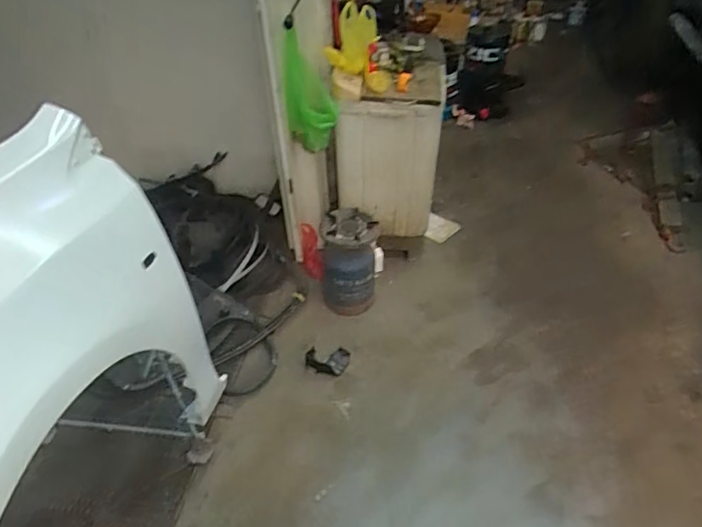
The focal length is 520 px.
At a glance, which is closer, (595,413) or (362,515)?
(362,515)

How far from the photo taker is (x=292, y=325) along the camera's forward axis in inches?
74.56

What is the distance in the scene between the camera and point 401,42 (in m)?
1.885

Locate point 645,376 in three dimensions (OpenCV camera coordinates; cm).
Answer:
(101.8, 38.9, 178.6)

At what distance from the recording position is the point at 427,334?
6.235 ft

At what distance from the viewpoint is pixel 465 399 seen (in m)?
1.717

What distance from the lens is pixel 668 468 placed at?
1.545 meters

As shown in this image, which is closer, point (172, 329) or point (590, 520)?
point (172, 329)

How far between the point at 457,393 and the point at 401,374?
0.200 meters

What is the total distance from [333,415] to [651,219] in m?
1.625

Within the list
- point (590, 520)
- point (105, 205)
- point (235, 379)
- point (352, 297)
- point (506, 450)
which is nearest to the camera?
point (105, 205)

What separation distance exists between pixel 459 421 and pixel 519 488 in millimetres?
259

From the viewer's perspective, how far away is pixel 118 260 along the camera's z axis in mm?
1023

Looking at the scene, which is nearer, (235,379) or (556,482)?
(556,482)

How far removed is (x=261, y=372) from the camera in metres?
1.763

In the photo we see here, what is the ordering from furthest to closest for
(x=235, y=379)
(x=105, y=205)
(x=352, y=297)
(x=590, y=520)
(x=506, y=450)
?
(x=352, y=297)
(x=235, y=379)
(x=506, y=450)
(x=590, y=520)
(x=105, y=205)

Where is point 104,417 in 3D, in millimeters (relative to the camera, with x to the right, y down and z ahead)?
(-739, 463, 1552)

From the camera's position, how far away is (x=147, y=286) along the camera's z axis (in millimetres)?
1037

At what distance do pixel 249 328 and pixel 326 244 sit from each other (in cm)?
41.1

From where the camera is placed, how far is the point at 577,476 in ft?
4.935

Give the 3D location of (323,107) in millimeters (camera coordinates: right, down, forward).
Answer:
(-91, -516, 1708)

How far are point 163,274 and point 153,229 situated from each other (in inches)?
3.77

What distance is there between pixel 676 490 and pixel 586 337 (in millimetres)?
559
